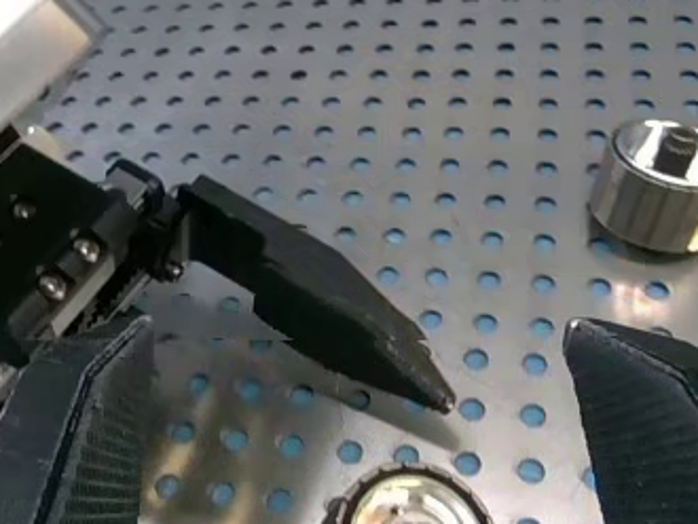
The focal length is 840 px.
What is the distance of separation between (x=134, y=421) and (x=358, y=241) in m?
0.172

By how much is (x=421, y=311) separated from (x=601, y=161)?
0.258 feet

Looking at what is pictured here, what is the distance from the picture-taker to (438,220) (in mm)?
260

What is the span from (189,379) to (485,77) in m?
0.151

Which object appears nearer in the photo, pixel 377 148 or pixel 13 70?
pixel 13 70

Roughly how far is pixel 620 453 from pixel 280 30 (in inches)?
10.54

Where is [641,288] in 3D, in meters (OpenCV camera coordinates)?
(0.080, 0.007, 0.238)

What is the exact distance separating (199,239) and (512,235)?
9.5 cm

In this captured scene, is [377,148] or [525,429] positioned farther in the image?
[377,148]

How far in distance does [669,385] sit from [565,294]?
0.157 metres

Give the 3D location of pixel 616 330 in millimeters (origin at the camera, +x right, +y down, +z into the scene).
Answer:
(31, 8, 99)

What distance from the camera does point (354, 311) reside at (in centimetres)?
20.8

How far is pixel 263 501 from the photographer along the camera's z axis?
0.676 ft

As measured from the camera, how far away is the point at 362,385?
225mm

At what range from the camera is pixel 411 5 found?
33.1 centimetres

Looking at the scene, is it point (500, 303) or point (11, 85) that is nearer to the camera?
point (11, 85)

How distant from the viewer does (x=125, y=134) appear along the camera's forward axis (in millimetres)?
303

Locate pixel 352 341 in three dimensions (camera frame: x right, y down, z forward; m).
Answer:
(0.001, 0.020, 0.212)

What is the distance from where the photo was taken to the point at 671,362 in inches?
3.39

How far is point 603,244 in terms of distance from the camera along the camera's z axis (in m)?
0.249

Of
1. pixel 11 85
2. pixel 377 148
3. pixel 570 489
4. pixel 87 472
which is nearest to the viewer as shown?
pixel 87 472

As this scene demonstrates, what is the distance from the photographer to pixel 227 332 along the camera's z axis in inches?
9.39

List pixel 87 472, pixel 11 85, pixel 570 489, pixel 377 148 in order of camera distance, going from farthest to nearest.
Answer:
pixel 377 148 → pixel 570 489 → pixel 11 85 → pixel 87 472
